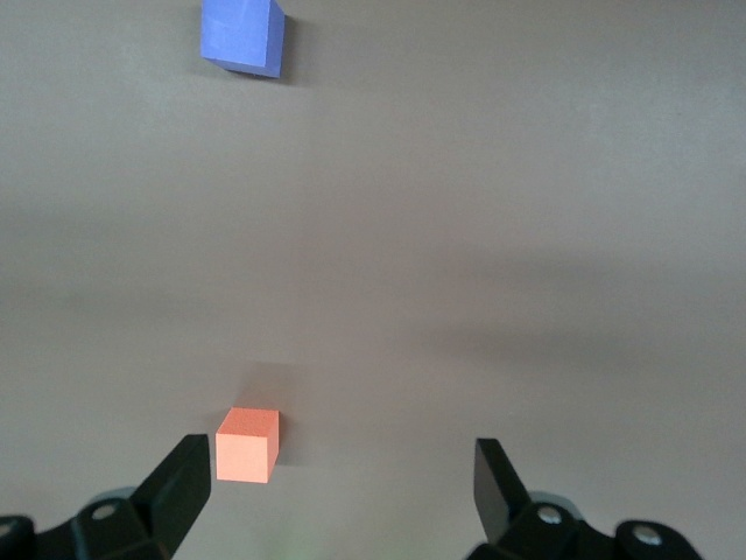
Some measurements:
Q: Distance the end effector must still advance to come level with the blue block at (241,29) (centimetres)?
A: About 26.9 cm.
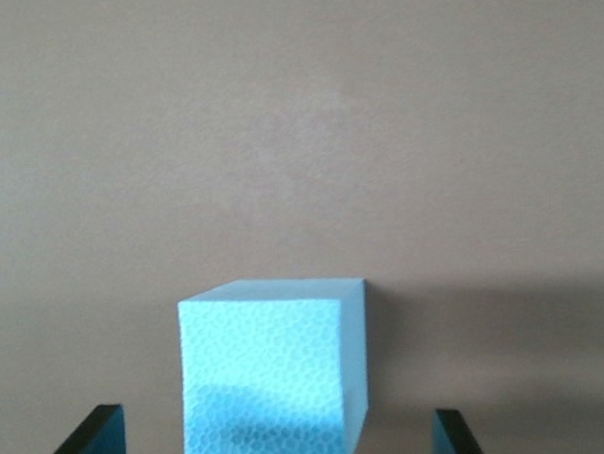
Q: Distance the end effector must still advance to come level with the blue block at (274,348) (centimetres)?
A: About 1.7 cm.
